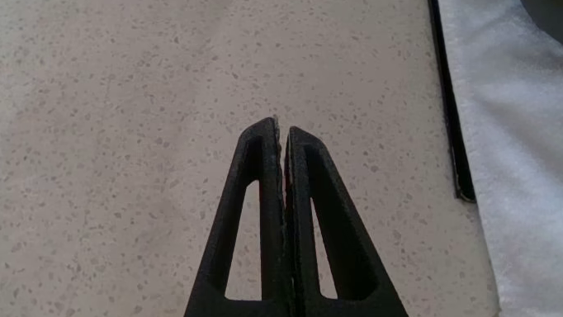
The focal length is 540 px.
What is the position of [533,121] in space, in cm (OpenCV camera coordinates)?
(15.1, -2.2, 34.3)

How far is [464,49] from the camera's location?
0.363 meters

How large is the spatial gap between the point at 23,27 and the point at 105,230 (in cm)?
15.9

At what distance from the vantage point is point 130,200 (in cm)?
29.9

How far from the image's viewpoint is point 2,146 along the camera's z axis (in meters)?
0.304

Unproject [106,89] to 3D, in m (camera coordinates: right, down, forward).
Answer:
(-0.110, -0.044, 0.330)

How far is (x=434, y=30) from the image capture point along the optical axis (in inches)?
14.96

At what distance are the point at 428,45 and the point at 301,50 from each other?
8.5 cm

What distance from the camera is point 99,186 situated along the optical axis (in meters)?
0.300

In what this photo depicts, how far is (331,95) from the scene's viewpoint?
0.347m

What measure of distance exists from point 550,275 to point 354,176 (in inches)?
4.54

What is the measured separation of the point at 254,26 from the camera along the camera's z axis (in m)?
0.367

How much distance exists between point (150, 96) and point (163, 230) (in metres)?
0.089

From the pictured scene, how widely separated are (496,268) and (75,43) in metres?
0.289

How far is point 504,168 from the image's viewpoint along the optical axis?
32.7 centimetres

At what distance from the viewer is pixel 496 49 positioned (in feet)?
1.193

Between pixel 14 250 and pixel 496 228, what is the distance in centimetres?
26.6

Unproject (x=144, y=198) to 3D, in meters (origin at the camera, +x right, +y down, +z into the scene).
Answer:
(-0.078, 0.023, 0.300)
